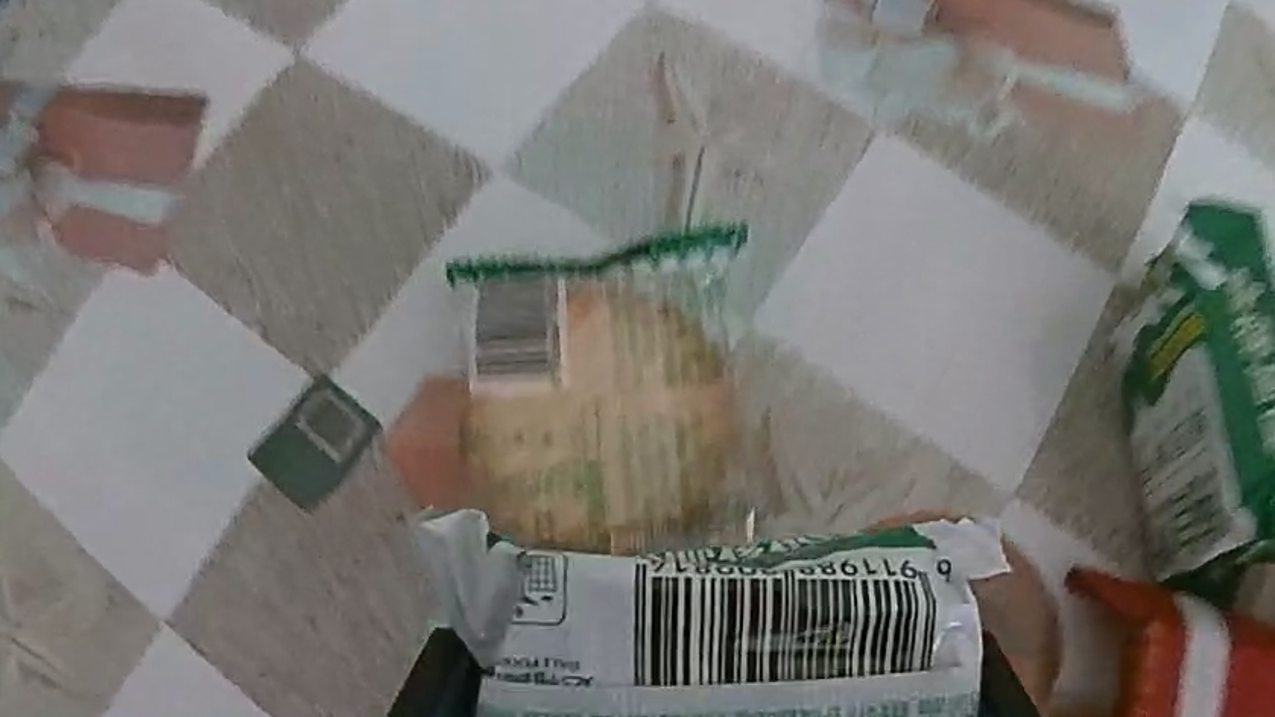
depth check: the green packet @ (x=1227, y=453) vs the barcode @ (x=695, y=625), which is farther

green packet

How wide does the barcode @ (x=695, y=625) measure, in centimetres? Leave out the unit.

1.2

